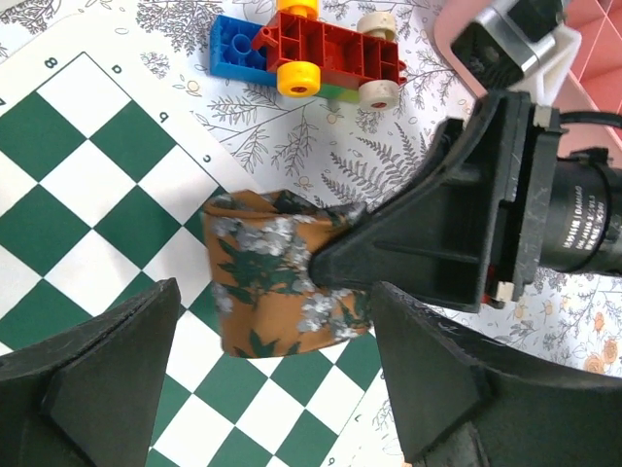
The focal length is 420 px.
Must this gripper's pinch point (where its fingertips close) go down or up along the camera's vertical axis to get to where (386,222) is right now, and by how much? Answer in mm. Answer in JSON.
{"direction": "up", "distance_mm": 26}

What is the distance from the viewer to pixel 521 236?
7.68 inches

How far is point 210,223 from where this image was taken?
0.20m

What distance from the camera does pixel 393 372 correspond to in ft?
0.41

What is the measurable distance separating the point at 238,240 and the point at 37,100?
143 millimetres

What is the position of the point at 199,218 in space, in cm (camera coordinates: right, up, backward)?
(-7.2, 1.0, -26.3)

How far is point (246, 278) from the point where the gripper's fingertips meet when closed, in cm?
5.4

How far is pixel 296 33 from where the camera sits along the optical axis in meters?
0.26

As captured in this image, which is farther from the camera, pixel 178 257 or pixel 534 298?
pixel 534 298

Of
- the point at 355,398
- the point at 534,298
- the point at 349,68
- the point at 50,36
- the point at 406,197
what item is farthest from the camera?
the point at 534,298

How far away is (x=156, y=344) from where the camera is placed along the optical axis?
0.12 metres

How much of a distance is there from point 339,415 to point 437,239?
0.555 feet

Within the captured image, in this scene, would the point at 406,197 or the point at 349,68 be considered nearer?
the point at 406,197

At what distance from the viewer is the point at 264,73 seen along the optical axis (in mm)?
269

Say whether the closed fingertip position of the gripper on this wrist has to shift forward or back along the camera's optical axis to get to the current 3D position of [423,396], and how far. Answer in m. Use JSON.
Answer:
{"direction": "back", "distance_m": 0.048}

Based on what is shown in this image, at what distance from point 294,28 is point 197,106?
79 millimetres

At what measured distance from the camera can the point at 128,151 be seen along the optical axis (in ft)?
0.80

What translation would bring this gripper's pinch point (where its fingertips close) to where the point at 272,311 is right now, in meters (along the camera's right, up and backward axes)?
(-0.005, -0.018, -0.054)

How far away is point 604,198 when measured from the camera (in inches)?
8.09

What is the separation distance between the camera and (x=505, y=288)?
19.7 centimetres

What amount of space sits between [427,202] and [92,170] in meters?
0.18

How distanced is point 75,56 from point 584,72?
0.47 m

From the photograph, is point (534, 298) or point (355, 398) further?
point (534, 298)

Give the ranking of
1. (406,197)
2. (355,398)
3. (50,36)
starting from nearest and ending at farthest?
1. (406,197)
2. (50,36)
3. (355,398)

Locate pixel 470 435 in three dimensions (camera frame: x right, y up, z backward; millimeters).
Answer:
(28, -36, -76)

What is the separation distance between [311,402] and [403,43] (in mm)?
302

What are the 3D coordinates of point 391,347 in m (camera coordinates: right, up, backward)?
(0.024, -0.035, -0.128)
